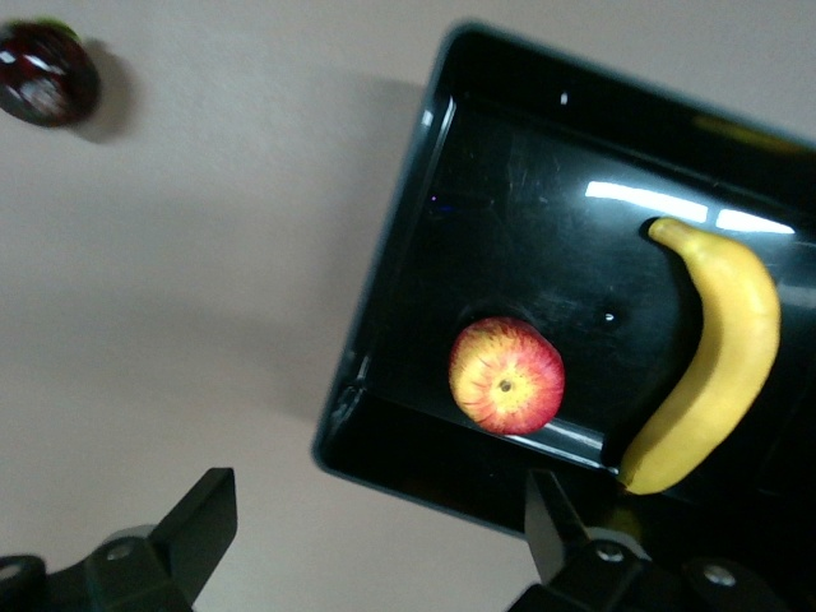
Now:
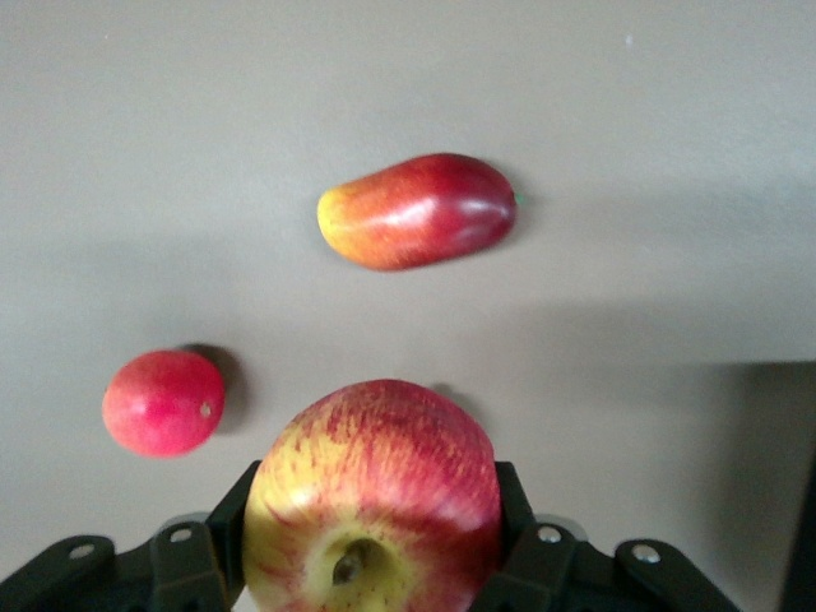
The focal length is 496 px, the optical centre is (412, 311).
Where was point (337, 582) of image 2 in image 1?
moved
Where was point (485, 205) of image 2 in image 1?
out of view
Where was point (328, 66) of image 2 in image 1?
out of view
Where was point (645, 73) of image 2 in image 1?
out of view
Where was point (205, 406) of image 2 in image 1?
out of view
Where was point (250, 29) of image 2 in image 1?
out of view
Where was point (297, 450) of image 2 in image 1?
moved
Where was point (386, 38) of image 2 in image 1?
out of view
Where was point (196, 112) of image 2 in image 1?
out of view
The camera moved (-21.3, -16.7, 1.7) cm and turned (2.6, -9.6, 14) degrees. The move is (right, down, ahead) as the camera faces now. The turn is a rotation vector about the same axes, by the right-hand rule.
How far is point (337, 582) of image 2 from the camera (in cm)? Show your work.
Same point in image 1: it moved, so can't triangulate
Depth ≈ 11.5 cm
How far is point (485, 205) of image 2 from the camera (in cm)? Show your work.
Same point in image 1: out of view, so can't triangulate
Depth ≈ 27.8 cm
